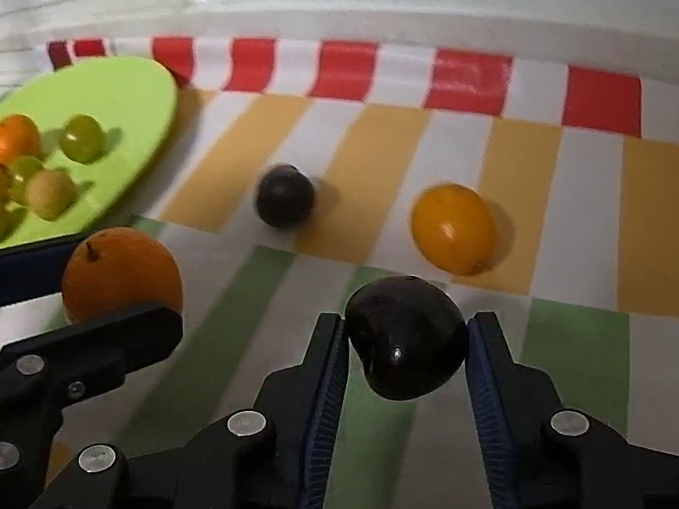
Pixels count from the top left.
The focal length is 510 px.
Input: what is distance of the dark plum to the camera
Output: 10.8 centimeters
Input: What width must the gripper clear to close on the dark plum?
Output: 2.6 centimeters
